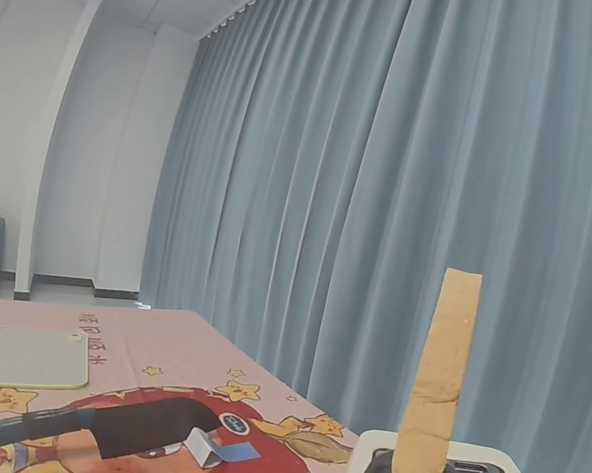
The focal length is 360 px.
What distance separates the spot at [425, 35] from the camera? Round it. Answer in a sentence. The distance from the camera to the spot at [425, 35] comes out to 1.2 m.
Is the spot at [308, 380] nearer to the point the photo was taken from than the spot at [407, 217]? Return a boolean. false
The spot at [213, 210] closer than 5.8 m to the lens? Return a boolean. true
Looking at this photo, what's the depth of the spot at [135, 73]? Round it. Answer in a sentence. The distance between the lens and the spot at [135, 73] is 3.8 m.
